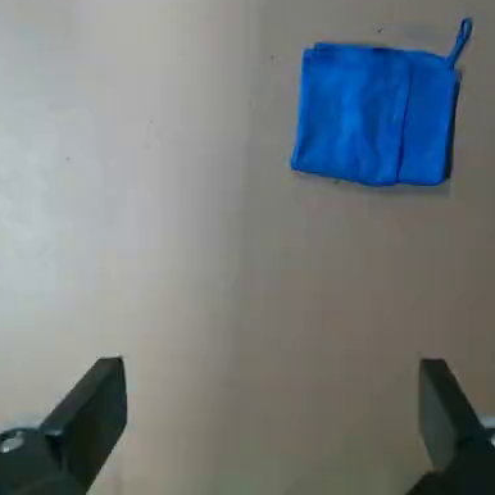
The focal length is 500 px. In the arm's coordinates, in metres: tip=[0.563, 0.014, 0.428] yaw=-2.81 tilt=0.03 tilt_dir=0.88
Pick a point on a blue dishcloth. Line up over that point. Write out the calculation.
Blue dishcloth: pixel (376, 107)
Where the gripper would land: (307, 187)
Error right in the picture ~ 0.078 m
Error up in the picture ~ 0.091 m
Picture right, in the arm's axes = (cos(yaw), sin(yaw)) = (cos(-2.81), sin(-2.81)) = (-0.946, -0.326)
Picture up, in the arm's axes = (-sin(yaw), cos(yaw)) = (0.326, -0.946)
Move = error right * picture right + error up * picture up = 0.078 * (-0.946, -0.326) + 0.091 * (0.326, -0.946) = (-0.044, -0.112) m
Goal = tip + move = (0.563, 0.014) + (-0.044, -0.112) = (0.519, -0.098) m
Length of the move = sqrt((-0.044)**2 + (-0.112)**2) = 0.120 m
Lined up to begin with (within 0.02 m)? 0.120 >= 0.02, so no
